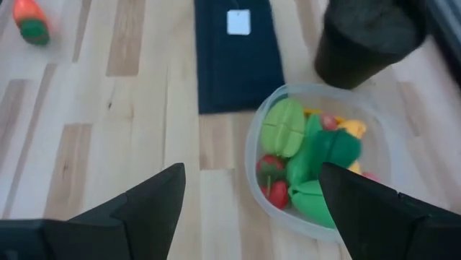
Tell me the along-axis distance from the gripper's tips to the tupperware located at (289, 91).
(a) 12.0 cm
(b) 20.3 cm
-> (b)
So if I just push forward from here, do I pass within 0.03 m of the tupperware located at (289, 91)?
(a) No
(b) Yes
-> (a)
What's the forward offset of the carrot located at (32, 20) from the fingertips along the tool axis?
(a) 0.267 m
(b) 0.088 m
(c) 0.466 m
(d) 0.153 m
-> (a)
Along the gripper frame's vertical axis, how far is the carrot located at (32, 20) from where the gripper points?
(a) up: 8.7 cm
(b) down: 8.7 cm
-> (a)
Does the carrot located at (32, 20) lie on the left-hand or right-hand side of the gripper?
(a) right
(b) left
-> (b)
